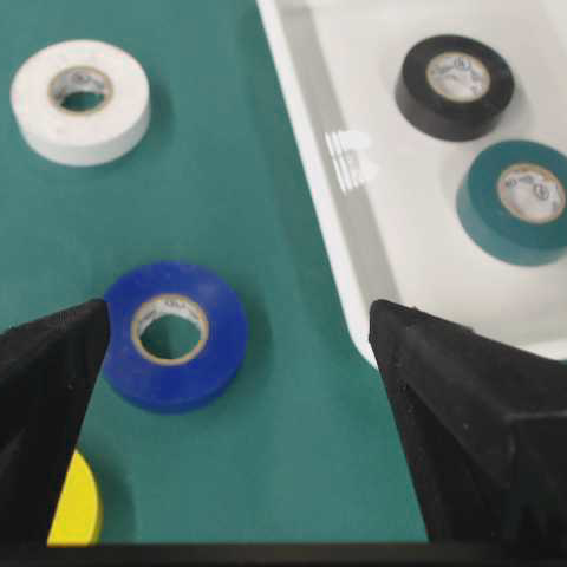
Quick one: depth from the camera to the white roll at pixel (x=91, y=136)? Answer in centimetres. 41.7 centimetres
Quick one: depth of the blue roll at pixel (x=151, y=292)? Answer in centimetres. 37.9 centimetres
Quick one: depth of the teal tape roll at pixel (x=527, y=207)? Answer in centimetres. 41.9 centimetres
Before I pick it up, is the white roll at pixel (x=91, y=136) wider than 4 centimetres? yes
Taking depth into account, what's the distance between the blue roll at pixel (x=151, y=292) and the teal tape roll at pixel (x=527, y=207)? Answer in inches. 8.2 inches
